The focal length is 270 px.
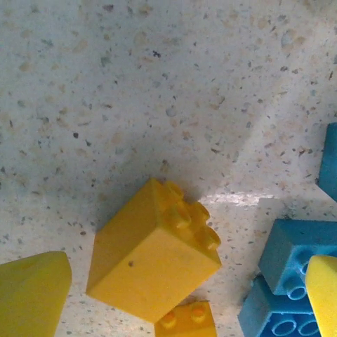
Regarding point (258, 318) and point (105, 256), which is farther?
point (258, 318)

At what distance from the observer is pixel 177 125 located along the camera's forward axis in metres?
0.10

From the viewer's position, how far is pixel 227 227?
130 millimetres

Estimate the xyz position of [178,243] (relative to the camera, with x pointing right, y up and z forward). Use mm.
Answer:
(3, -25, 90)

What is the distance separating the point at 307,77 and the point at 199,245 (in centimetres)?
7.5

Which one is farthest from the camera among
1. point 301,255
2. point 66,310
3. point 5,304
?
point 66,310

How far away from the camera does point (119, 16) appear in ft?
0.28

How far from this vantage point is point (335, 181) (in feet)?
0.37

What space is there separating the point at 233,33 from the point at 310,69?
3.4 centimetres

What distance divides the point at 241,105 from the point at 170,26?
0.125 feet

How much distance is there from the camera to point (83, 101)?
9.7 centimetres

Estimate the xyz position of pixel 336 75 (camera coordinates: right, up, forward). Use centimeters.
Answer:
(6.5, 3.6, 10.2)

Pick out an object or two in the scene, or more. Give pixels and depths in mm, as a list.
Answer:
- smaller yellow brick (187,319): 143 mm

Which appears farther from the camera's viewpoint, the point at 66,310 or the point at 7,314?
the point at 66,310

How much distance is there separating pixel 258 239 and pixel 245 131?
6.0 cm

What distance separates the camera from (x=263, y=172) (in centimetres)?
11.9

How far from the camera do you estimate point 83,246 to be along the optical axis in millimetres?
125

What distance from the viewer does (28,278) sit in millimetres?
74
